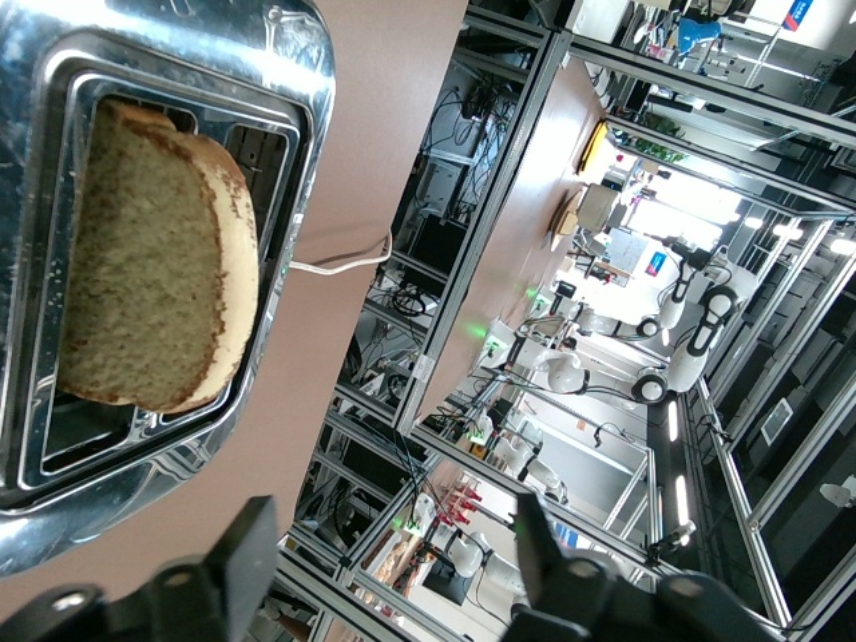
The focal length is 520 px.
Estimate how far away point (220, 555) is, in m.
0.119
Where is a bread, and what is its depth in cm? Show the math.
Pixel: (158, 314)
Endpoints: (143, 408), (188, 133)
Apparent size = √((188 − 143)² + (408 − 133)²) = 279 px
Real size ≈ 9.7 cm
Depth = focal length × real size ÷ apparent size = 520 × 9.7 ÷ 279 = 18.1 cm
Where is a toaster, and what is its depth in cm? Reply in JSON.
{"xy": [236, 70], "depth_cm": 18.0}
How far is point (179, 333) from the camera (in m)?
0.175
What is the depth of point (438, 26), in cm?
64.1
